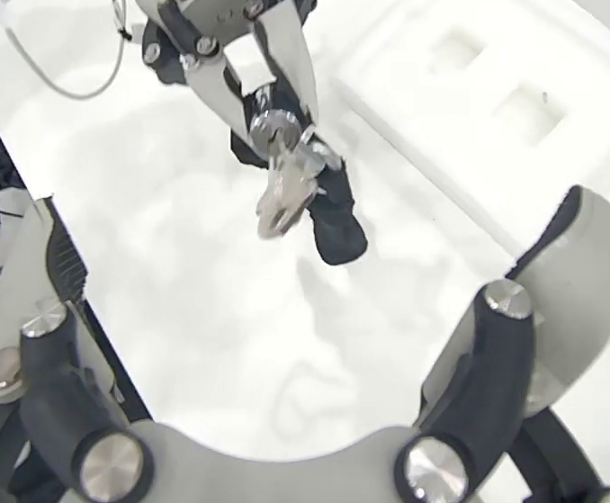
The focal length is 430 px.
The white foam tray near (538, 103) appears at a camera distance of 38.2 cm.
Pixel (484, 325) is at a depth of 8.1 cm.
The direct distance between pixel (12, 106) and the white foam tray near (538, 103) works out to 60.3 cm.
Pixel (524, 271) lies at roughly 8.8 cm from the camera.
